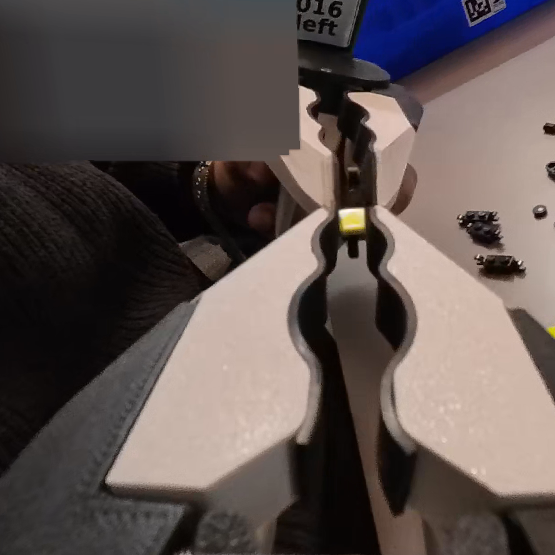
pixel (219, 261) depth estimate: 38.0 cm
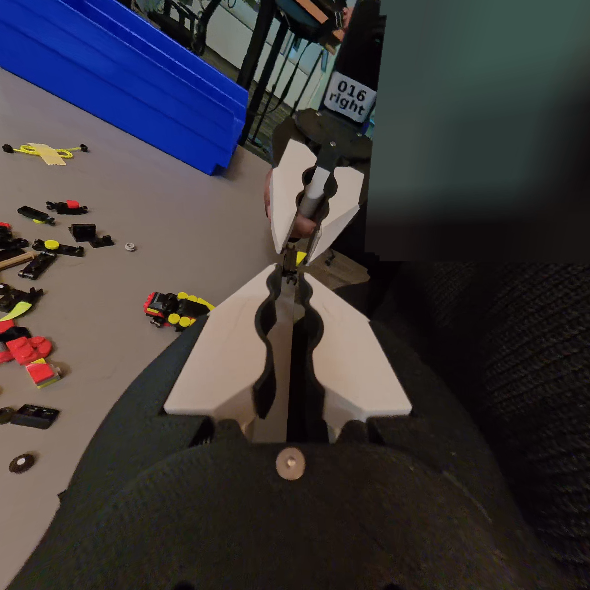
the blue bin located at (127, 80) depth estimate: 30.9 cm
